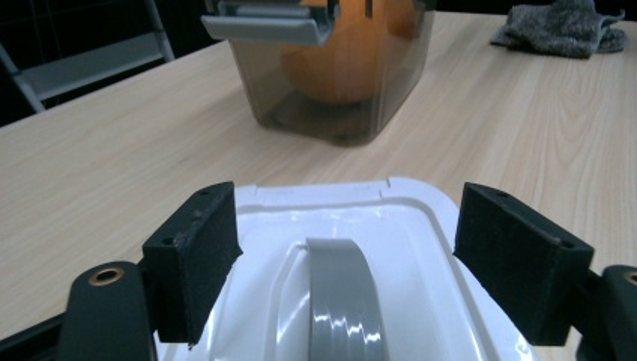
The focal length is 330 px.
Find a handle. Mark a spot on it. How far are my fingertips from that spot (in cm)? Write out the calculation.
Where the fingertips would meet: at (346, 202), depth ≈ 11.4 cm
Handle: at (341, 300), depth ≈ 11.7 cm
Forward = object depth - fingertip depth = 11.7 - 11.4 = 0.3 cm
Right of the fingertips ≈ -0.1 cm
Down from the fingertips ≈ 3.5 cm
Straight-line distance = sqrt(forward^2 + right^2 + down^2) = sqrt(0.3^2 + (-0.1)^2 + 3.5^2) = 3.5 cm
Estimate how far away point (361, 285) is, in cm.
12.5
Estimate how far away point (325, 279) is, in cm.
12.6
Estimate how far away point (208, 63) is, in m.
0.492
